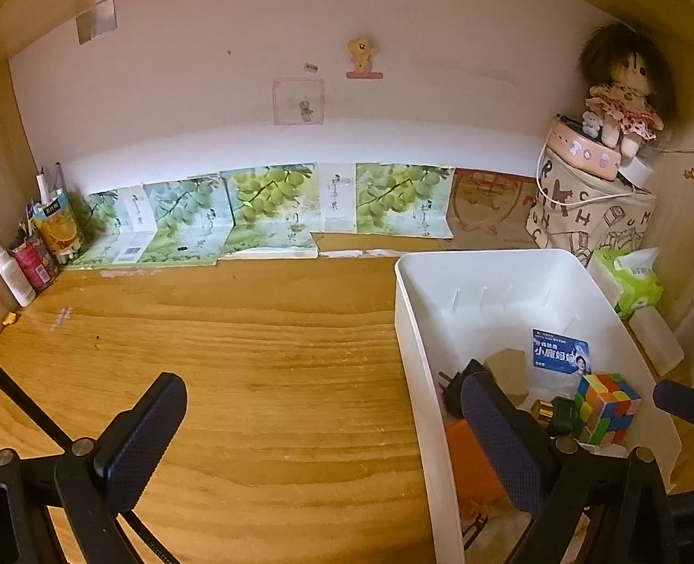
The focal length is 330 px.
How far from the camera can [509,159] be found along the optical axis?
47.1cm

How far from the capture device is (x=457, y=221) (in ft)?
1.788

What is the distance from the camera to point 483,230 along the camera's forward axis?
1.753 feet

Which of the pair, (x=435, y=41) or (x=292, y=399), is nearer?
(x=292, y=399)

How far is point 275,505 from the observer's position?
0.230 meters

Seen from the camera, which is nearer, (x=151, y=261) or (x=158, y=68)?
(x=158, y=68)

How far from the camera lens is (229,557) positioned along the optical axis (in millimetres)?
190

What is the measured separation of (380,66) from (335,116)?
0.329 ft

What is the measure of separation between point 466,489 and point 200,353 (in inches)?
12.06

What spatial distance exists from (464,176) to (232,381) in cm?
45.1

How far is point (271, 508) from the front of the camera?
0.228 meters

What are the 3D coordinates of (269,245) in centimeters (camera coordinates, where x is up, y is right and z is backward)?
(5.6, -11.8, -49.6)

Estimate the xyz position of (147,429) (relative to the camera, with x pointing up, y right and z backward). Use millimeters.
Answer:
(-41, -53, -71)

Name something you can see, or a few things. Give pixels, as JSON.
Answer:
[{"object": "bin", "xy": [405, 330]}]

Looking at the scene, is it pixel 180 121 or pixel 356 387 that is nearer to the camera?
pixel 356 387

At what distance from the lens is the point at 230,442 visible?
0.271 meters

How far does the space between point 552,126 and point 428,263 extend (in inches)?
13.17

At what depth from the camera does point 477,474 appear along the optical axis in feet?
0.668
